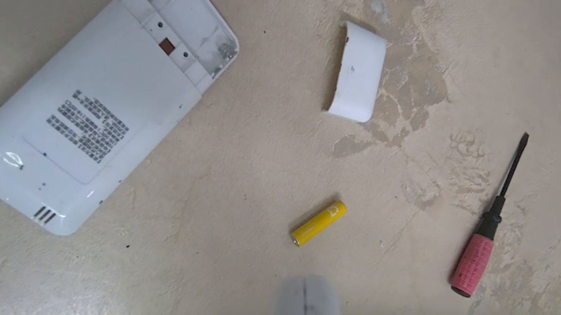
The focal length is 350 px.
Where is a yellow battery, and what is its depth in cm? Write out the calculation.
Position in the image: (331, 214)
Edge pixels: (293, 241), (344, 205)
Size in the image = √((344 − 293)² + (241 − 205)²) = 62 px
Real size ≈ 4.3 cm
Distance from the camera = focal length × real size / size in the image = 350 × 4.3 / 62 = 24.3 cm
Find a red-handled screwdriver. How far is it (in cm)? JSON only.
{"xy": [474, 261], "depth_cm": 32.7}
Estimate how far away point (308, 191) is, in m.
0.24
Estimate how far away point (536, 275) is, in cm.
42.8
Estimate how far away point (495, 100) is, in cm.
31.8
